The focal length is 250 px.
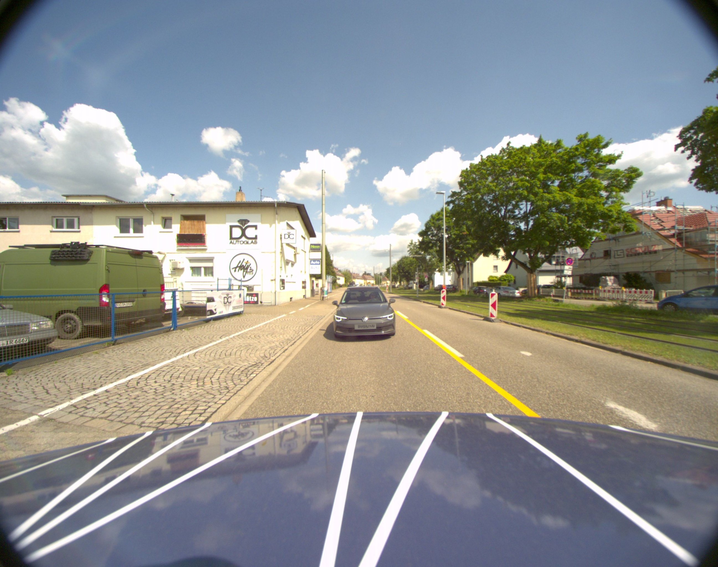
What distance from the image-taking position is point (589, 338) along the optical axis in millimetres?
7596

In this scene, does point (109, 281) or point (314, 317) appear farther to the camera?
point (314, 317)

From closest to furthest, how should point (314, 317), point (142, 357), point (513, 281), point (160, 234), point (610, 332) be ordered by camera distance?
point (142, 357) < point (610, 332) < point (314, 317) < point (160, 234) < point (513, 281)

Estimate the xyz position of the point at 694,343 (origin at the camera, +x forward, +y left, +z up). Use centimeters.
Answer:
(706, -936, -161)

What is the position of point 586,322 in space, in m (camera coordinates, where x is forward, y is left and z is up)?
(10.91, -9.80, -1.58)

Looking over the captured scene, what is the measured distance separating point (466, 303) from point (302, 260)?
15.5 meters

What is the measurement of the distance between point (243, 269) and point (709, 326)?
76.2 ft

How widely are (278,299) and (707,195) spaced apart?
2199 centimetres

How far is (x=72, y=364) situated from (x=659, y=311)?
21.3m

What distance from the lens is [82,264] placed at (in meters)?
6.60

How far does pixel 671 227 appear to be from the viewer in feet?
75.1

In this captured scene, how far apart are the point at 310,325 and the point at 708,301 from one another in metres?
17.5

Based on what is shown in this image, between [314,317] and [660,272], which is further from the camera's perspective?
[660,272]

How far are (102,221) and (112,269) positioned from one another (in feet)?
53.8

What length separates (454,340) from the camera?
718 centimetres

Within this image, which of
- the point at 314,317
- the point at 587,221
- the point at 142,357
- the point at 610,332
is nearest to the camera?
the point at 142,357

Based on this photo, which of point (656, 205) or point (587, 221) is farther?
point (656, 205)

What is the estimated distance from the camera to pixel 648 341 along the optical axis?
24.4 feet

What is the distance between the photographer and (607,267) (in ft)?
97.9

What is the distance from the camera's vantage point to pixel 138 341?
7.18m

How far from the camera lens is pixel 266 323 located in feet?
34.6

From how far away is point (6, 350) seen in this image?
4645mm

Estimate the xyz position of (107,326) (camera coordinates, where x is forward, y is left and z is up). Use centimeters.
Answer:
(587, 590, -93)
